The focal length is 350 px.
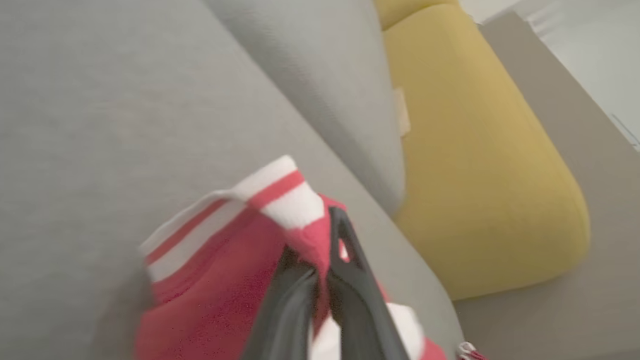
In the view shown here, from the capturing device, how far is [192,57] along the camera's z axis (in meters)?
0.251

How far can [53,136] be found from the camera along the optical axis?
0.143 meters

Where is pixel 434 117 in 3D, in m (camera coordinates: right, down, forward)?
(0.318, -0.173, 0.958)

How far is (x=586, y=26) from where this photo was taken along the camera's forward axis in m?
1.543

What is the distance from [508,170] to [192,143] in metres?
0.714

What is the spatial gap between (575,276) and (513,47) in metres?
1.001

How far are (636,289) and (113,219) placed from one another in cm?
96.0

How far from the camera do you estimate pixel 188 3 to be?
0.931ft

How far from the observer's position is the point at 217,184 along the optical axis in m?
0.216

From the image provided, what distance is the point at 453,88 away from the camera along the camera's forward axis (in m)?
0.996

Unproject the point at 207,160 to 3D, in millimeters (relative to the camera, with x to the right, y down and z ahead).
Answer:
(-71, -12, 216)

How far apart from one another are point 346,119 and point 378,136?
14.4 cm

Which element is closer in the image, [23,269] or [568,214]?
[23,269]

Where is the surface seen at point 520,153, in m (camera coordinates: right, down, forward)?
(0.444, -0.058, 0.756)

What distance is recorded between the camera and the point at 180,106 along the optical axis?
0.710 ft

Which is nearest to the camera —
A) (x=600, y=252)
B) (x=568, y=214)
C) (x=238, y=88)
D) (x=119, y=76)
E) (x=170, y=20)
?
(x=119, y=76)

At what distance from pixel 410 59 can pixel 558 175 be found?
2.173ft

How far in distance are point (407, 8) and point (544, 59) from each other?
0.596m

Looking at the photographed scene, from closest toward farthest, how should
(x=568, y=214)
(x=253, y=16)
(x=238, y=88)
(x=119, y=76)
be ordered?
(x=119, y=76)
(x=238, y=88)
(x=253, y=16)
(x=568, y=214)

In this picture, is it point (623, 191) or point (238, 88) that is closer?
point (238, 88)

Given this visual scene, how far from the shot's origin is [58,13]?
16.8 centimetres

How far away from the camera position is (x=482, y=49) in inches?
43.58

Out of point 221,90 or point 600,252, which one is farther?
point 600,252
